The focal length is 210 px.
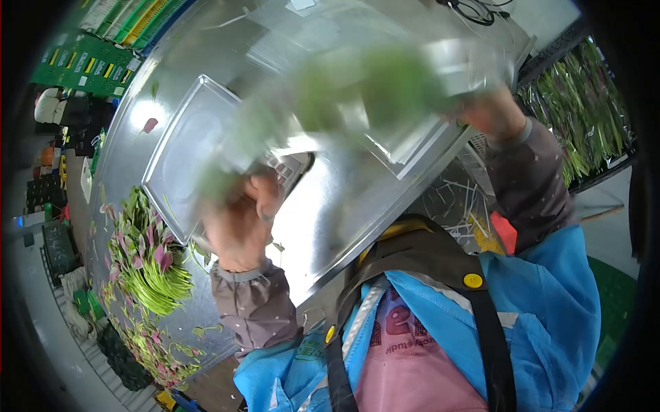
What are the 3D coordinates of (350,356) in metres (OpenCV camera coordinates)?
(0.028, 0.149, 0.177)

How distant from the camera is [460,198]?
3.694 ft

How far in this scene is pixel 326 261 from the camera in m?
0.48

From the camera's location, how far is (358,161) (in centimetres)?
45.2

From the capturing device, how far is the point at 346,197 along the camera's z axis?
1.528ft

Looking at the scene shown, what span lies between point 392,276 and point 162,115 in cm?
81.3

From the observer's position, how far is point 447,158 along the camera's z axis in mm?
391

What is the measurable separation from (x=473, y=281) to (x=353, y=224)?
0.31 metres

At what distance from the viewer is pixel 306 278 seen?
1.641 feet

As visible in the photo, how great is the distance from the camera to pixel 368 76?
1.314 feet

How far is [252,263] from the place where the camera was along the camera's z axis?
205 millimetres

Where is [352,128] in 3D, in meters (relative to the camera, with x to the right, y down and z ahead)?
(0.063, -0.180, 0.435)

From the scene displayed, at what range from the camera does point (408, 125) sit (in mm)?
416

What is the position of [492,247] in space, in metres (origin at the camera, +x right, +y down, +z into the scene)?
(1.165, 0.252, 1.092)
